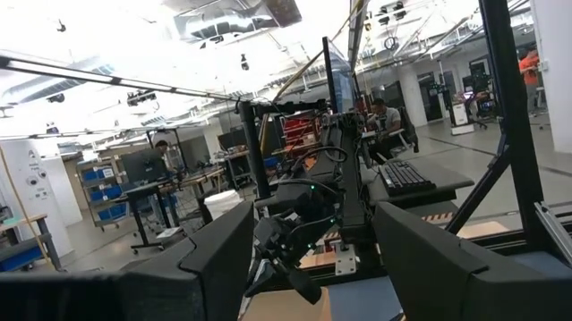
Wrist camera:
Q1. distance from camera to point (x=176, y=195) in meters? Digits only.
A1. 5.12

Q2. Give the depth of point (x=77, y=49) relative to the camera. Report lengths in meters. Digits only.
A2. 3.63

Q3. Taking 7 m as the threshold, is point (x=167, y=78) beyond it from the camera? (yes/no)
A3. No

Q4. How much is the distance from point (x=176, y=195) to point (x=14, y=210) in meters? Digits only.
A4. 2.18

Q5. What's the camera's distance to point (x=29, y=43) in meters? Digits only.
A5. 3.32

Q6. Checking: how far is point (x=14, y=210) from my camera right now in meters? Digits only.
A6. 4.12

Q7. From point (x=393, y=273), how far is point (x=77, y=49) in meters? Digits only.
A7. 4.64

Q8. What distance separates point (x=537, y=110) from the camera in meters? Digits only.
A8. 4.73

